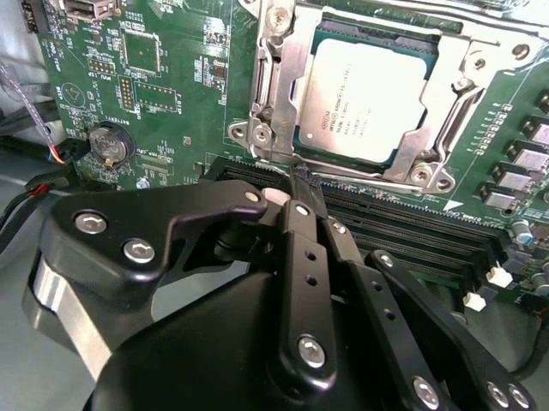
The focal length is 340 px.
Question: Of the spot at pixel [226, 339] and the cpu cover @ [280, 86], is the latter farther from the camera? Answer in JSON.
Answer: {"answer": true}

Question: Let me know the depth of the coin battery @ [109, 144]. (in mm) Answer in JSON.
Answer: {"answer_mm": 171}

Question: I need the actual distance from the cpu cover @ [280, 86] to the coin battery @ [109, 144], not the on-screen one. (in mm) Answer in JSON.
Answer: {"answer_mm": 96}

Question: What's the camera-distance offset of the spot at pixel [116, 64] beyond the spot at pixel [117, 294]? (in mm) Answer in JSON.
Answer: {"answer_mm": 81}

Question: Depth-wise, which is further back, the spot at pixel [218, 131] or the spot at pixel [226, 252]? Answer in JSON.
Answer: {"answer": "spot at pixel [218, 131]"}

